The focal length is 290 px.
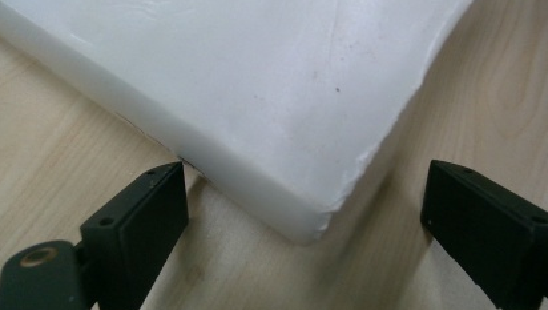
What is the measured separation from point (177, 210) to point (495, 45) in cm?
15.0

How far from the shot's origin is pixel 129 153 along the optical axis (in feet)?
0.359

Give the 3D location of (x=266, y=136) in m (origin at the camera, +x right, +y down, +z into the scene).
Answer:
(-0.002, -0.004, 0.068)

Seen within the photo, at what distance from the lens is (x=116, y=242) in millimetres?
57

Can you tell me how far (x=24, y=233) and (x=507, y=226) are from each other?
0.142 m

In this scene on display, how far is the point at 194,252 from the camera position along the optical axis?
96 mm

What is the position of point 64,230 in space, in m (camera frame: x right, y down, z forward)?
(-0.072, 0.026, 0.099)

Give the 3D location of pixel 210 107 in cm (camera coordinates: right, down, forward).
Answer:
(-1.6, -1.2, 7.1)

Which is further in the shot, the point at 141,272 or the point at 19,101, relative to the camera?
the point at 19,101

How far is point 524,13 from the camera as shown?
0.135m

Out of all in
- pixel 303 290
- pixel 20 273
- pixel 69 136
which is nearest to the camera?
pixel 20 273

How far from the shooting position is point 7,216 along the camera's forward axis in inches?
3.98

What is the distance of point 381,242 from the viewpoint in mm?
96

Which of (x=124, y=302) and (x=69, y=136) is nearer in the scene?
(x=124, y=302)

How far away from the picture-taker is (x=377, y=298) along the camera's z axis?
3.54 inches

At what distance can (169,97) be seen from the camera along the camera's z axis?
0.238 ft

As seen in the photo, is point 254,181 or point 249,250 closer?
point 254,181

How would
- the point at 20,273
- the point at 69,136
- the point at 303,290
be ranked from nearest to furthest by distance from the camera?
the point at 20,273 → the point at 303,290 → the point at 69,136

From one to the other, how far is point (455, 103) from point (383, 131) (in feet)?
0.230

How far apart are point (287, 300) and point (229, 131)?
0.189 feet

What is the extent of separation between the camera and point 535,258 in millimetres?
58

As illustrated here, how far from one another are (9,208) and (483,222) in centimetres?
14.8

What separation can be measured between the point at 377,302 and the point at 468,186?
1.79 inches
